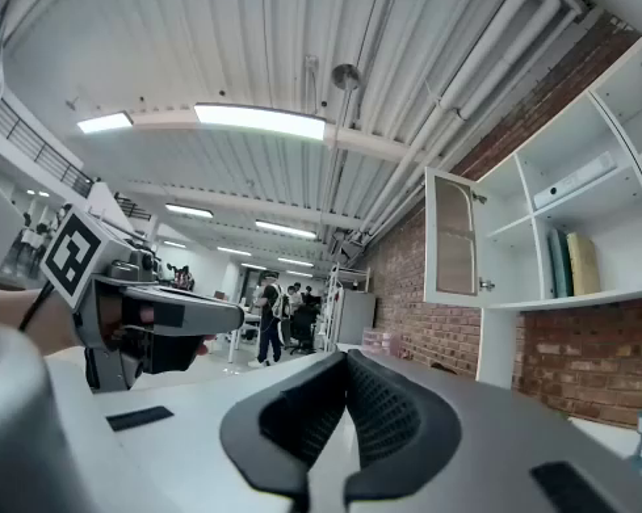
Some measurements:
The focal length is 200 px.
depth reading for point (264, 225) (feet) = 15
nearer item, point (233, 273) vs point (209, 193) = point (209, 193)
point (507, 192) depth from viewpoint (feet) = 3
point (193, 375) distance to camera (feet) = 8
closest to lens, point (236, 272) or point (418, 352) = point (418, 352)
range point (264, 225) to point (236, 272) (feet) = 5
